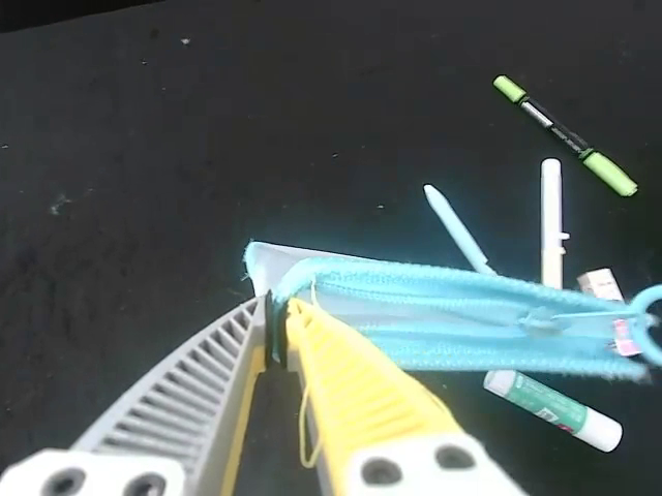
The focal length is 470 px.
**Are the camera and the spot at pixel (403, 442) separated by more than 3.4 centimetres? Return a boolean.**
True

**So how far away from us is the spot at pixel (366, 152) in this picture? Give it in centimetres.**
38.2 centimetres.

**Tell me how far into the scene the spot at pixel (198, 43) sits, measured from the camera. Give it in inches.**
17.5 inches.

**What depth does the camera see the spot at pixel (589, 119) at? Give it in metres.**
0.382 metres.

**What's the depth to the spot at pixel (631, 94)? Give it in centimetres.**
38.9 centimetres.

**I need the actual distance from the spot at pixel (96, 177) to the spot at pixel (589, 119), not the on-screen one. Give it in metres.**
0.405 metres.

